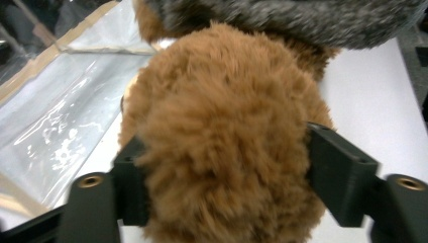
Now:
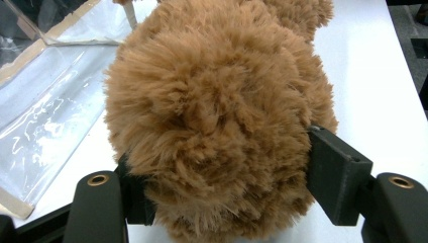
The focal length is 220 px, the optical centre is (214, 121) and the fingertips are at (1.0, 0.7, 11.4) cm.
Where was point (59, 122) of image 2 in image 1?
[73, 127]
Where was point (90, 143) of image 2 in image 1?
[103, 148]
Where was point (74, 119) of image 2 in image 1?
[87, 125]
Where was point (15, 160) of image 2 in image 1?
[32, 163]
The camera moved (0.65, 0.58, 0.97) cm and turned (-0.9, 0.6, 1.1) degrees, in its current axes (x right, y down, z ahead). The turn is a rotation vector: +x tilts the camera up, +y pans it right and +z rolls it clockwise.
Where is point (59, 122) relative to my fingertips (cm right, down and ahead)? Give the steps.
Same point in image 1: (73, 127)
Lens distortion: small
Corrected for the turn = (73, 127) rotated by (0.9, -0.6, -1.1) degrees = (70, 126)
Shift in x = 70 - 59 = 11 px
Pixels from centre = 70 - 214 = -144 px
Depth = (focal length * move right - pixels from centre * move ahead) / shift = (220 * 0.65 - (-144) * 0.97) / 11 = (143 - (-139.68)) / 11 = 282.68 / 11 = 25.7 cm
Right of the camera ≈ -18.3 cm
Down from the camera ≈ 0.0 cm
From the fingertips = (right, down, depth) - fingertips = (-18.3, 0.0, 25.7) - (1.0, 0.7, 11.4) = (-19.3, -0.7, 14.3) cm
Would closing now pinch that exact spot? no
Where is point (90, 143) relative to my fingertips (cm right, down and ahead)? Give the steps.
Same point in image 1: (103, 148)
Lens distortion: small
Corrected for the turn = (103, 148) rotated by (0.9, -0.6, -1.1) degrees = (101, 147)
Shift in x = 101 - 90 = 11 px
Pixels from centre = 101 - 214 = -113 px
Depth = (focal length * move right - pixels from centre * move ahead) / shift = (220 * 0.65 - (-113) * 0.97) / 11 = (143 - (-109.61)) / 11 = 252.61 / 11 = 23.0 cm
Right of the camera = (x - centre x) * depth / focal length = (90 - 214) * 23.0 / 220 = -13.0 cm
Down from the camera = (y - centre y) * depth / focal length = (143 - 121) * 23.0 / 220 = 2.3 cm
From the fingertips = (right, down, depth) - fingertips = (-13.0, 2.3, 23.0) - (1.0, 0.7, 11.4) = (-14.0, 1.6, 11.6) cm
Would closing now pinch that exact spot? no
